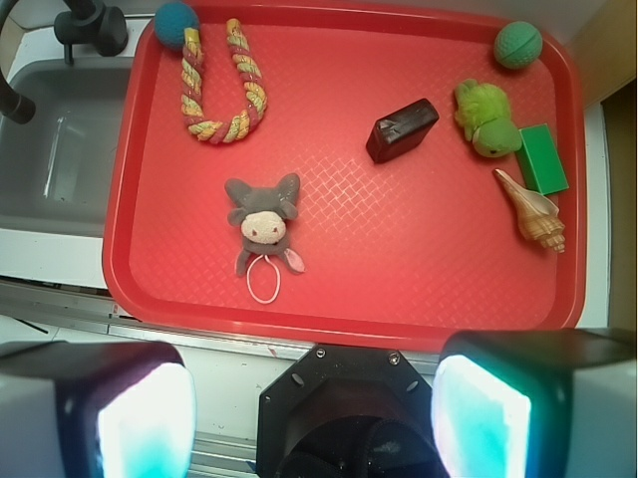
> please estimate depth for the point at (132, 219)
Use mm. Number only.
293
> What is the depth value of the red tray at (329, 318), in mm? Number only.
281
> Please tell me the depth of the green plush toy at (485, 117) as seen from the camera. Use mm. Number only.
263
